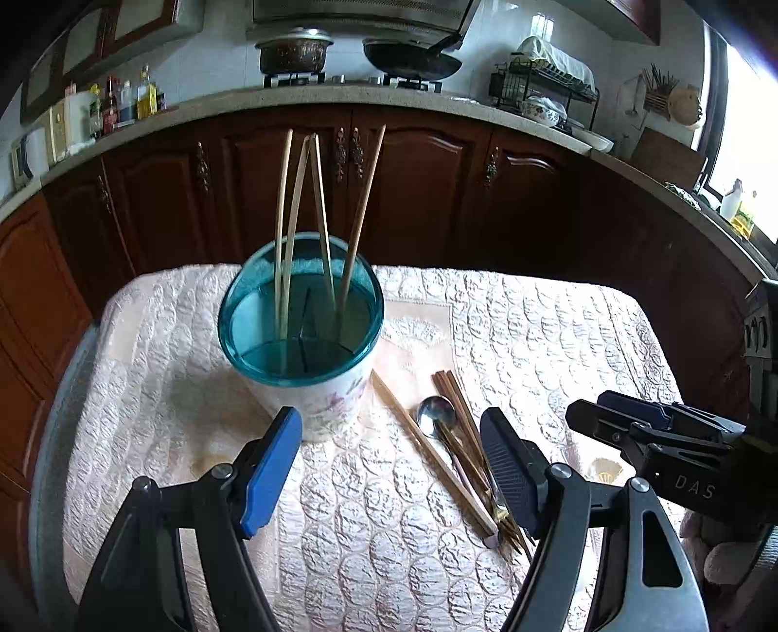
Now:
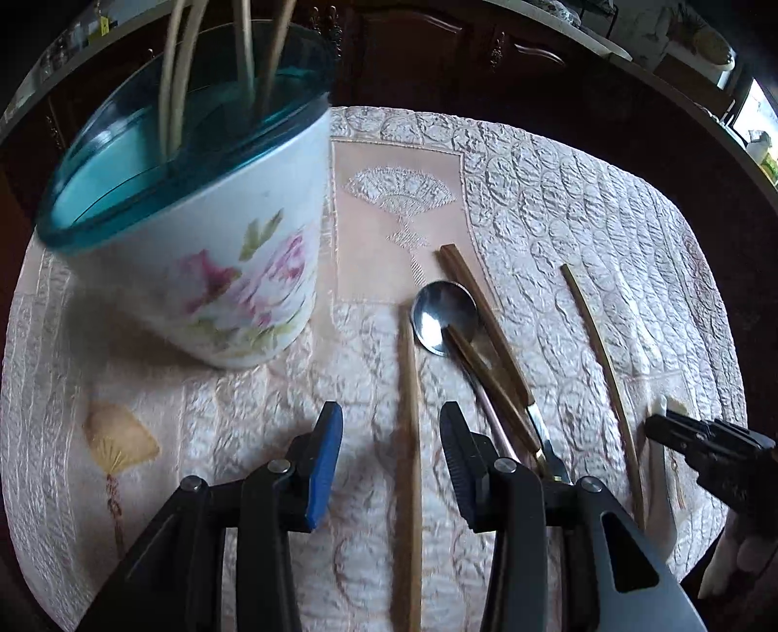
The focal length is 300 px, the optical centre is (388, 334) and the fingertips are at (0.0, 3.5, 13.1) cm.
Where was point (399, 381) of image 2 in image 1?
[408, 450]
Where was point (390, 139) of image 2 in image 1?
[405, 297]
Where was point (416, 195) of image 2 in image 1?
[421, 337]
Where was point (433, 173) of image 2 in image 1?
[432, 320]
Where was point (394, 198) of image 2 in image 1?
[407, 339]
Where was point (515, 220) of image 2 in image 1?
[486, 348]
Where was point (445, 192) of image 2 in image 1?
[439, 333]
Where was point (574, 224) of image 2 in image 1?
[531, 343]
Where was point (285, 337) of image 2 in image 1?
[346, 426]
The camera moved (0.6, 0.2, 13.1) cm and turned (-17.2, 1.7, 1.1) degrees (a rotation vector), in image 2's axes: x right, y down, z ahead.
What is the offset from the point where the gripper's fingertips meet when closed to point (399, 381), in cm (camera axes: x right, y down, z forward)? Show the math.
In image 1: (408, 450)
Lens distortion: too large to triangulate
Estimated depth ~ 15.1 cm
Right of the camera = (x - centre x) * depth / focal length = (399 - 388) * 15.1 / 300 = 0.6 cm
Down from the camera = (y - centre y) * depth / focal length = (381 - 334) * 15.1 / 300 = 2.4 cm
Offset = (right, down, depth) - fingertips = (0.6, 2.4, 15.1) - (0.0, 3.5, 13.1) = (0.6, -1.1, 2.0) cm
Between the fingers? no
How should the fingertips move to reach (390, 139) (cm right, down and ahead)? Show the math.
In image 1: (405, 297)
Lens distortion: too large to triangulate
Estimated depth ~ 19.3 cm
Right of the camera ~ 0.2 cm
Down from the camera ~ -14.8 cm
Offset = (right, down, depth) - fingertips = (0.2, -14.8, 19.3) - (0.0, 3.5, 13.1) = (0.2, -18.3, 6.2) cm
Between the fingers? no
